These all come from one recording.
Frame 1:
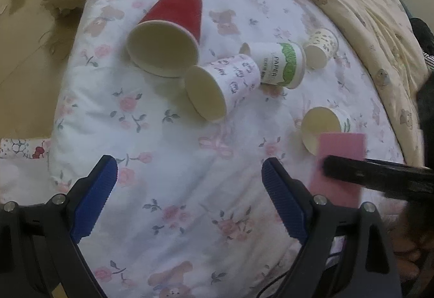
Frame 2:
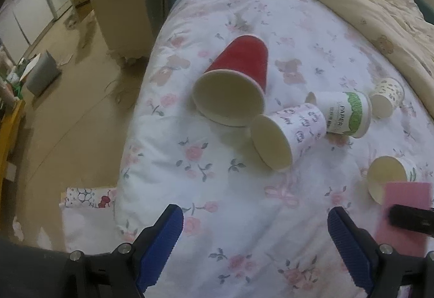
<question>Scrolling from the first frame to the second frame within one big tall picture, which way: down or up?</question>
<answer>up</answer>
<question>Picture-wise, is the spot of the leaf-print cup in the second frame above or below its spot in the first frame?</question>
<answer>below</answer>
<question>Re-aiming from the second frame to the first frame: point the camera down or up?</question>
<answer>down</answer>
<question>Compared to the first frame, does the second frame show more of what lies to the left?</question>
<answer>yes</answer>
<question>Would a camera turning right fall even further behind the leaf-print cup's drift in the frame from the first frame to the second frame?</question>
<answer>no</answer>
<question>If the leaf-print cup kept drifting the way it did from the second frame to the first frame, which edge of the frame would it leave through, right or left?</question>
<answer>left</answer>
